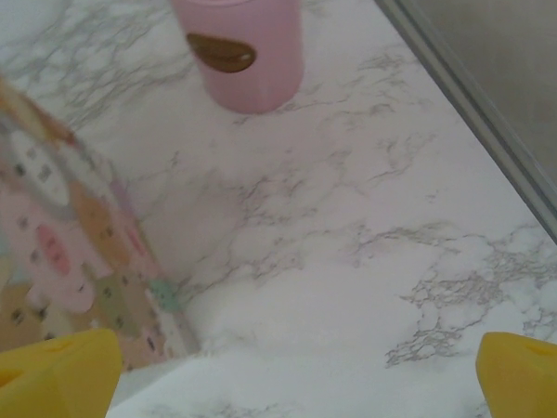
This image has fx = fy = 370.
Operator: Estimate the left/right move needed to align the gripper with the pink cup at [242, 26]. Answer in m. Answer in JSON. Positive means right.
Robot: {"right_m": -0.042}
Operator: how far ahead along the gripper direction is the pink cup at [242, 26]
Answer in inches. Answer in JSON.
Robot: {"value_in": 8.7}
